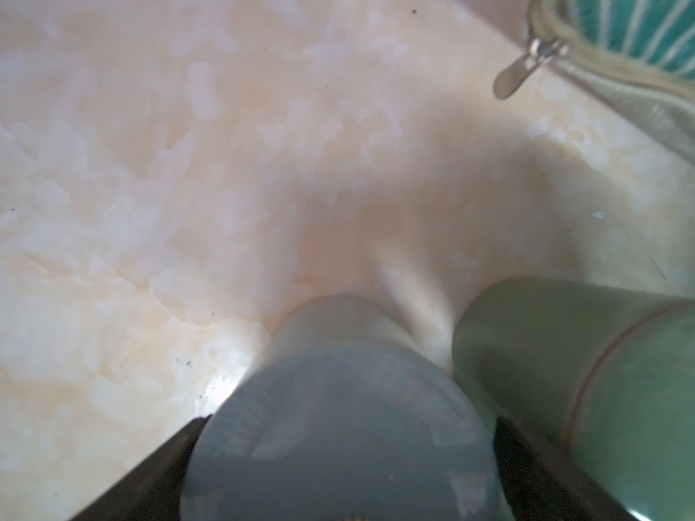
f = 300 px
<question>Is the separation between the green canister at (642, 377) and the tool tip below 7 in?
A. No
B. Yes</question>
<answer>B. Yes</answer>
